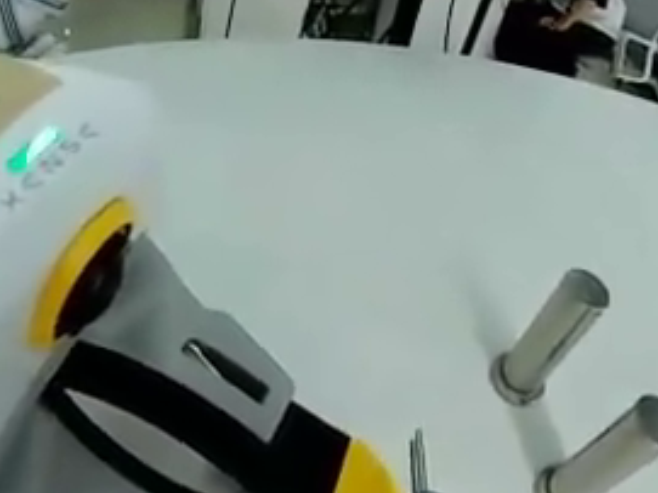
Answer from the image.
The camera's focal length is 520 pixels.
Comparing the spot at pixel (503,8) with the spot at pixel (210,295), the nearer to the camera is the spot at pixel (210,295).
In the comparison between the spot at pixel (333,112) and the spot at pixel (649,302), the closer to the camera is the spot at pixel (649,302).
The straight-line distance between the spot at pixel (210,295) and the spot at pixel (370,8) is 245 cm.
